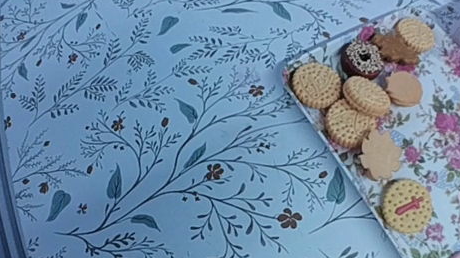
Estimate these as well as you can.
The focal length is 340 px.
grip width for the small round cookies: 4.1 centimetres
